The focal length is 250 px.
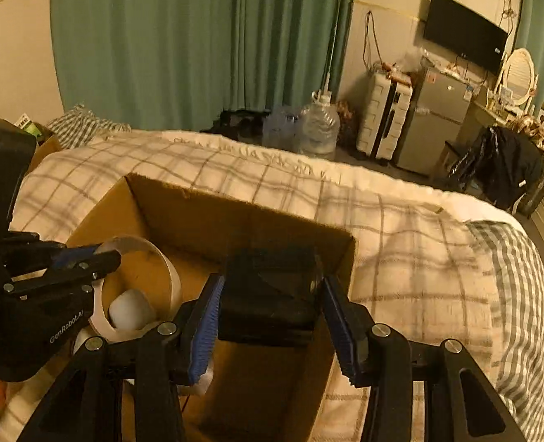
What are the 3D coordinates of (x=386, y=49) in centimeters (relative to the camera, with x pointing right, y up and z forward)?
(86.5, 129.4, 146.8)

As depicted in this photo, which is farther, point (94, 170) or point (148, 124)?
point (148, 124)

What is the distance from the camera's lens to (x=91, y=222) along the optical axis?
18.3cm

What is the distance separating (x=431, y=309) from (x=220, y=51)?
2079 mm

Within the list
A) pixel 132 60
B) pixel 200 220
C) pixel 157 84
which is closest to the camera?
pixel 200 220

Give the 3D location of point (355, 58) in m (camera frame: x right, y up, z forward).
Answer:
(0.645, 1.258, 1.615)

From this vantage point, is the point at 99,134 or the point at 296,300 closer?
the point at 296,300

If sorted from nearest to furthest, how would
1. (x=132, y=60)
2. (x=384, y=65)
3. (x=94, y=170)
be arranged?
(x=94, y=170) < (x=132, y=60) < (x=384, y=65)

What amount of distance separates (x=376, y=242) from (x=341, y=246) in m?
0.127

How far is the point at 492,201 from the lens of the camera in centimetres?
90.1

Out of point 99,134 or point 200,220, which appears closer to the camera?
point 200,220

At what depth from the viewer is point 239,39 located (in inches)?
66.04

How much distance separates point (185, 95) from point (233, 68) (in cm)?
70.9

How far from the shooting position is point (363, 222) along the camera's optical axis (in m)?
0.317

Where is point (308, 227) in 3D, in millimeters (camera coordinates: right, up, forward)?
(28, -5, 192)

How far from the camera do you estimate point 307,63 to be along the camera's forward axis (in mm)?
1778

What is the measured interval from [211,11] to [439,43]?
1686 mm

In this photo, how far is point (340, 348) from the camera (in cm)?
8.1

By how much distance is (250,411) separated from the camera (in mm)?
184

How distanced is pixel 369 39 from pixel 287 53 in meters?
0.679

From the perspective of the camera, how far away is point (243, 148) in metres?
0.556

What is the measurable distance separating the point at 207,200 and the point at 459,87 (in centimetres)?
185.8

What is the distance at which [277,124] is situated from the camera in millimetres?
1711
